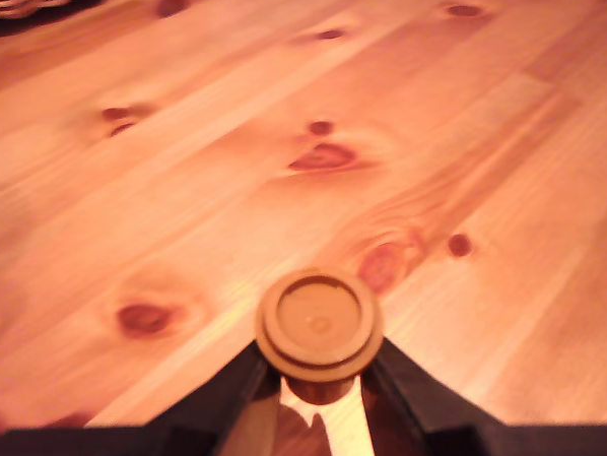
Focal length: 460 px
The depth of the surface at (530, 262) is 21 cm.
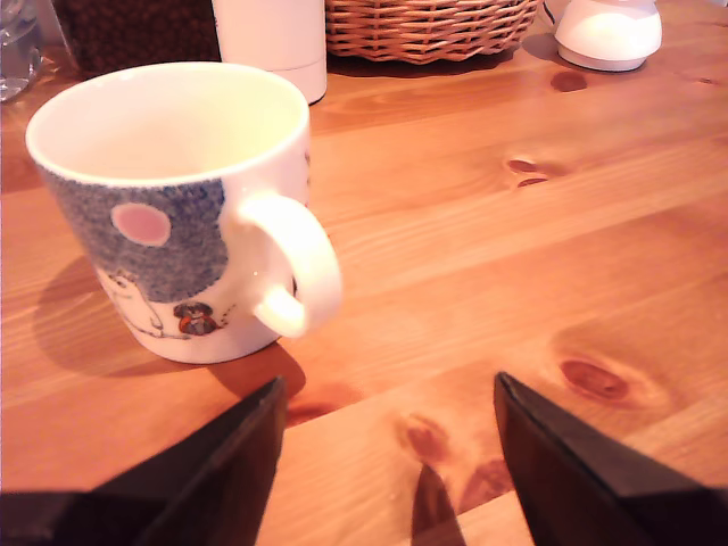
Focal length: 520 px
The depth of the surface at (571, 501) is 9 cm.
